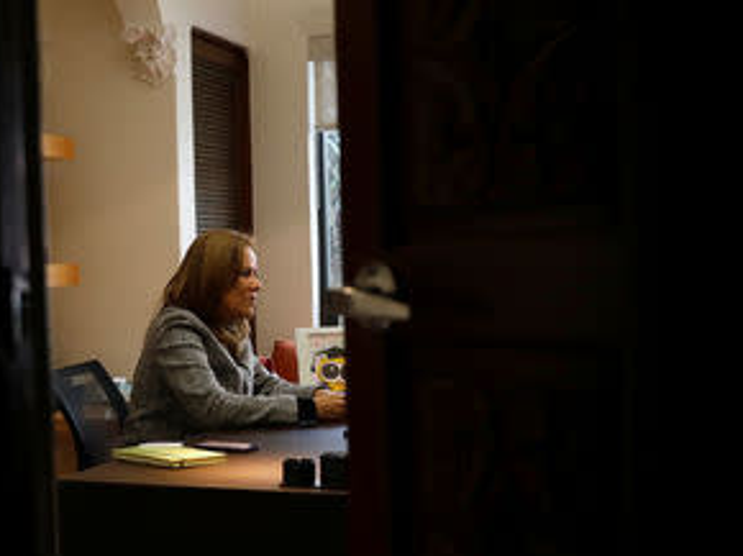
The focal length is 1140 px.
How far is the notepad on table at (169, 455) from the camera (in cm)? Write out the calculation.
Edge pixels: (111, 455), (227, 455)
Real size ≈ 28.6 cm
Size in the image = 227 − 111 = 116 px
Depth = focal length × real size ÷ size in the image = 1140 × 28.6 ÷ 116 = 281.1 cm
